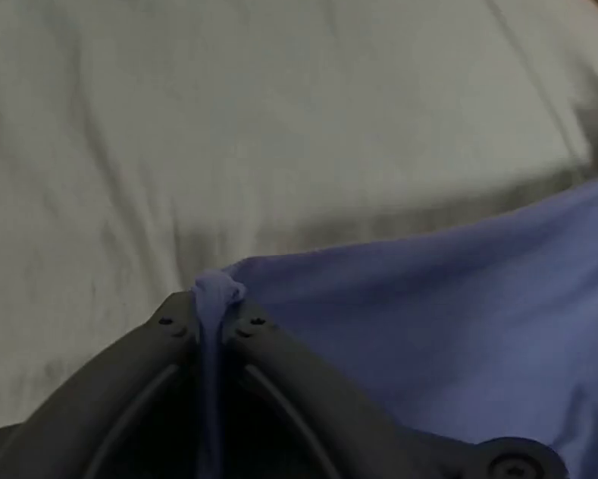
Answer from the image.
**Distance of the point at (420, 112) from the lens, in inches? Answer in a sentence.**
In this image, the depth of the point at (420, 112) is roughly 11.9in.

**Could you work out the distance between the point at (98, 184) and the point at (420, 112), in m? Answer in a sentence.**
The point at (98, 184) and the point at (420, 112) sit about 0.226m from each other.

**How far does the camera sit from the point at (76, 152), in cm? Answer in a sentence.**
The distance from the camera to the point at (76, 152) is 21.0cm.

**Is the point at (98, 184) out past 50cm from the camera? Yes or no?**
no

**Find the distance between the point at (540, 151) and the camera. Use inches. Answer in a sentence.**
The point at (540, 151) is at a depth of 12.9in.

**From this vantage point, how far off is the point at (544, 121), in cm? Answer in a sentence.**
Along the camera's viewing axis, the point at (544, 121) is 35.0cm out.

